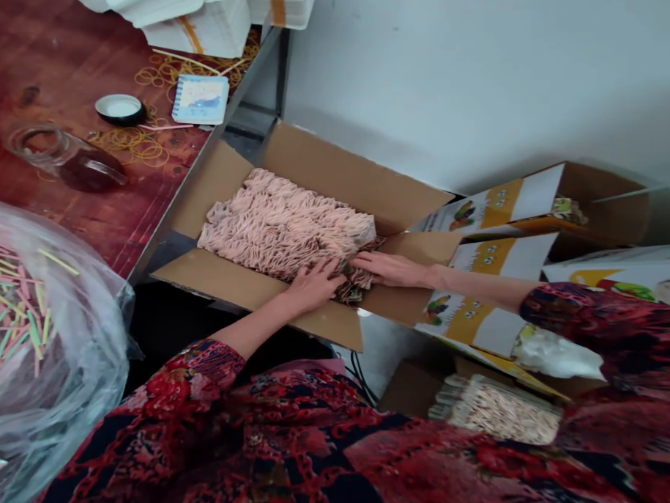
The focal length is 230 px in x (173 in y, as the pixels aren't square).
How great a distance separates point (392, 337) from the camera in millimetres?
1099

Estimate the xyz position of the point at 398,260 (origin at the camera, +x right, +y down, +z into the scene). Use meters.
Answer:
(0.109, 0.022, 0.440)

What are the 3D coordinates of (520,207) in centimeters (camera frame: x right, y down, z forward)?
(53.6, -17.4, 79.5)

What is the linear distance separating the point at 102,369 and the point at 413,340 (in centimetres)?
118.7

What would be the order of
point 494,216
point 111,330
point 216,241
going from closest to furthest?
point 111,330 → point 216,241 → point 494,216

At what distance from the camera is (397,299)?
0.44m

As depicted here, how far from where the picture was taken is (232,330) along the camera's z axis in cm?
27.3

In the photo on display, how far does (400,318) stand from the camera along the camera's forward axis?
42.2cm

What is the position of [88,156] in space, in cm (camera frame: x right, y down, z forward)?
(-29.6, -15.3, 22.1)

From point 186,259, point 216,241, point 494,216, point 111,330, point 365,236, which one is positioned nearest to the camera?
point 111,330

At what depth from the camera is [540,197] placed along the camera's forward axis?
75.2 cm

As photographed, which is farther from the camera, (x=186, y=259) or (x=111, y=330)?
(x=186, y=259)

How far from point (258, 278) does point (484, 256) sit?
762mm

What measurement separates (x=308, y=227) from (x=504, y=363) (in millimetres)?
701

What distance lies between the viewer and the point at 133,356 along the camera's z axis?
0.27 meters

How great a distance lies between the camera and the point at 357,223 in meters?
0.54

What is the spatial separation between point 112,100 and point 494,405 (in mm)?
1284

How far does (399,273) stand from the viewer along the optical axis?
42.2cm

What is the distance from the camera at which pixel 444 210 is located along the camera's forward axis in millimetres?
1147

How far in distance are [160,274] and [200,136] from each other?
306mm

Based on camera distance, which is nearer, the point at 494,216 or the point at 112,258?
the point at 112,258

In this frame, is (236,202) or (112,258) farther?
(236,202)

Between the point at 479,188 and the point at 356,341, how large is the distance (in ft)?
3.33
